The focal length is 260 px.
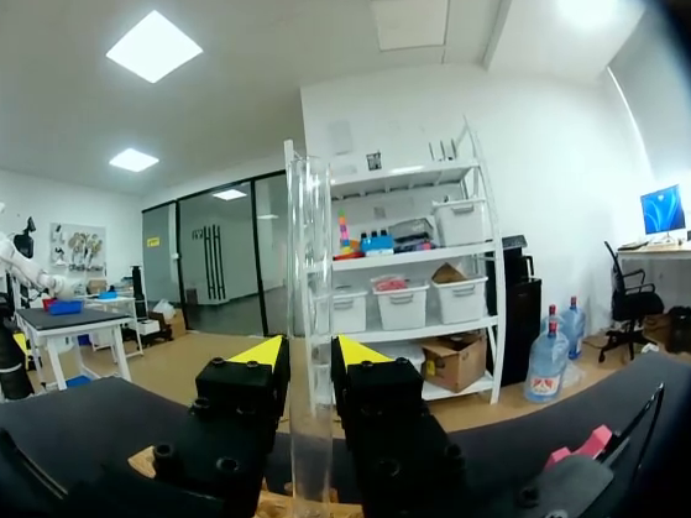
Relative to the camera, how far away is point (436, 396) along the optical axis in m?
1.301

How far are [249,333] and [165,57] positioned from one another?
349.7 cm

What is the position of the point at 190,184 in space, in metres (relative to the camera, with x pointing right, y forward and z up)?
(-2.544, 3.664, 1.215)

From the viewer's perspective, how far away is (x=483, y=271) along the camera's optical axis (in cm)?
172.2

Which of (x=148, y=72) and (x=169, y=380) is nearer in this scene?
(x=148, y=72)

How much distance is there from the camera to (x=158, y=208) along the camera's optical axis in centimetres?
384.4

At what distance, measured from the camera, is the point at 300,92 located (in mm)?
1962

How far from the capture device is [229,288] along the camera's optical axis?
3.567 meters

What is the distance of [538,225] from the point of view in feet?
5.459

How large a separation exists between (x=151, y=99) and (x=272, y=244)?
238.7 cm

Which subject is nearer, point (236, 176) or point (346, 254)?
point (346, 254)

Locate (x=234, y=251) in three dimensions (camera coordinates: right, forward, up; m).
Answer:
(-1.595, 3.529, 0.095)

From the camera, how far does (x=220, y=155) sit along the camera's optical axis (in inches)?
128.17

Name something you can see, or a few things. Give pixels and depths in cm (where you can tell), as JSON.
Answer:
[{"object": "rack", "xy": [271, 507]}, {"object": "tube", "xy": [308, 266], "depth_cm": 9.3}]

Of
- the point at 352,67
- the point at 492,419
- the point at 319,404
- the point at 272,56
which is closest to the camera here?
the point at 319,404

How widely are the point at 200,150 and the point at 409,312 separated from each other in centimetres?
334.2

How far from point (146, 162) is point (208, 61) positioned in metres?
2.270

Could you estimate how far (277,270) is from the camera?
3423mm
